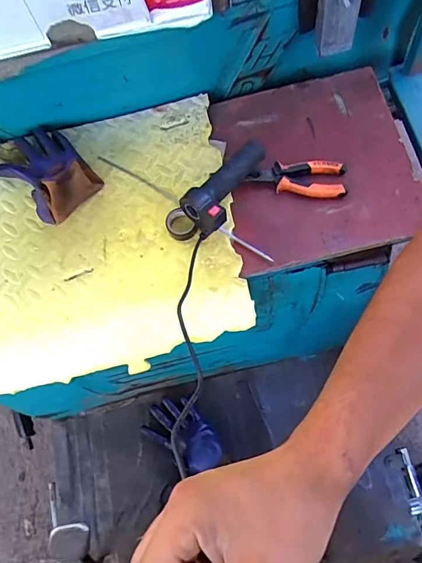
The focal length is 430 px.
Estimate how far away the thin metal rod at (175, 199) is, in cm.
63.2
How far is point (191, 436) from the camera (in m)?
0.897
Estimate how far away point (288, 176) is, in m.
0.619
